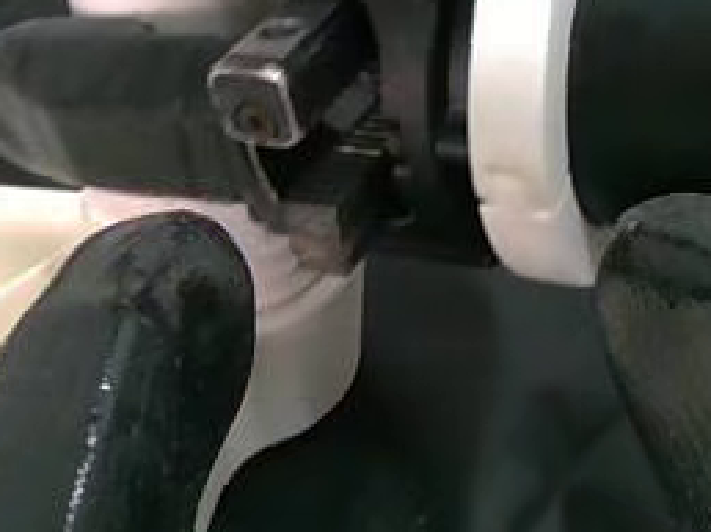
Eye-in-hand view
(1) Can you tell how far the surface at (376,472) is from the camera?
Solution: 198 mm
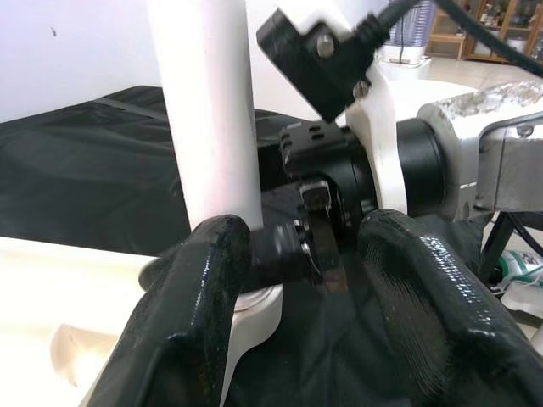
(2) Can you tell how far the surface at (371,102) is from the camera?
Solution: 125 mm
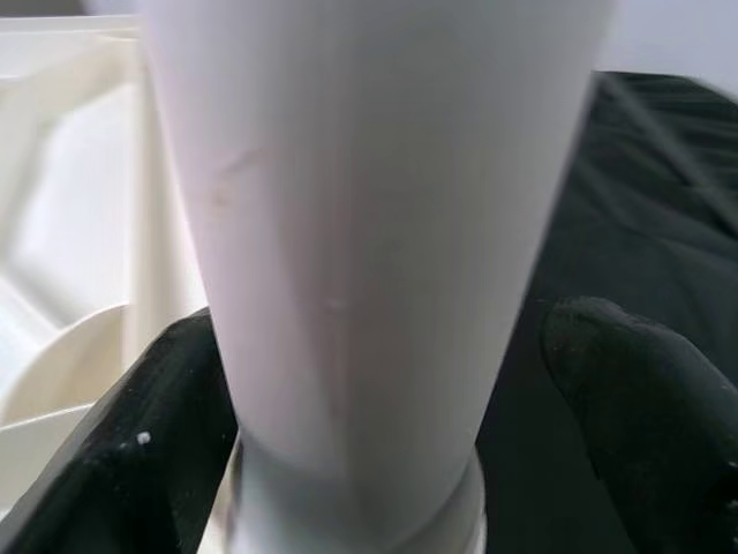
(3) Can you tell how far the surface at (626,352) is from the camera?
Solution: 70 mm
